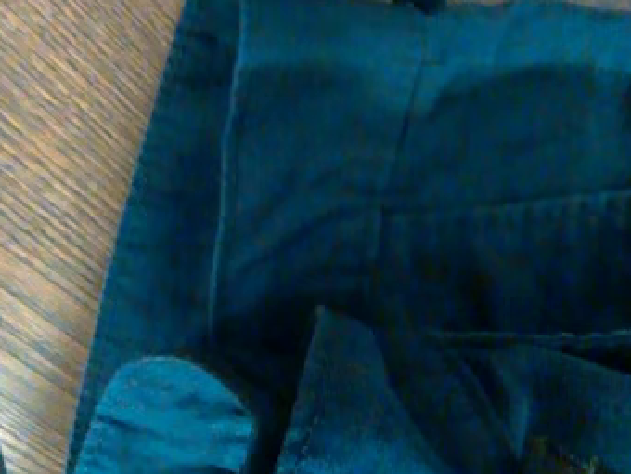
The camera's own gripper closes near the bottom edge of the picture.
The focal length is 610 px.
The gripper-frame move from the fingertips to the navy cloth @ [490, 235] is six centimetres right, zero centimetres up and eight centimetres forward.
